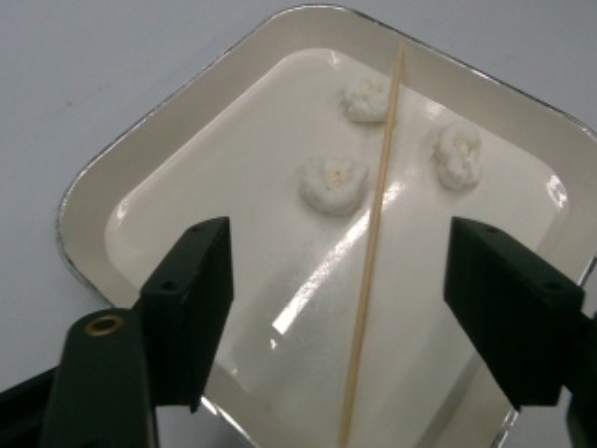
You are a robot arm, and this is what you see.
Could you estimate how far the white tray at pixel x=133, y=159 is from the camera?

15 cm

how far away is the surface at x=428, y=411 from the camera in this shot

12 cm

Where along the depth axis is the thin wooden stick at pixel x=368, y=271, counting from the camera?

14 cm

